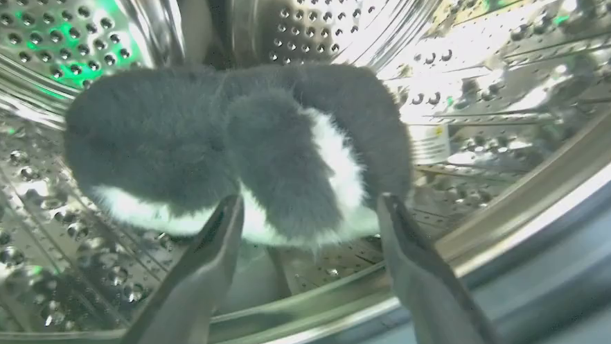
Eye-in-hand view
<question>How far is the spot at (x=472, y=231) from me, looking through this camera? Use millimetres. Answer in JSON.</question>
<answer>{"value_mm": 132}</answer>
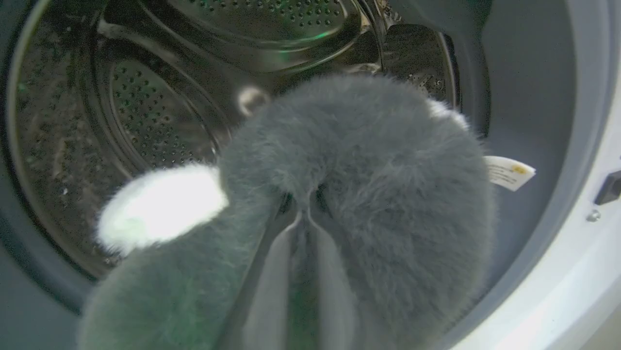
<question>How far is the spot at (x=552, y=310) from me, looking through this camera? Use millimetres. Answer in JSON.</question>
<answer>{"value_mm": 181}</answer>
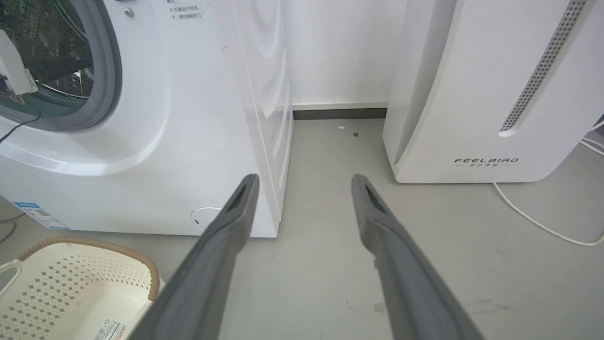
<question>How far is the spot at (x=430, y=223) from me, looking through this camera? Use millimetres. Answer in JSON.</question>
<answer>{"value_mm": 552}</answer>
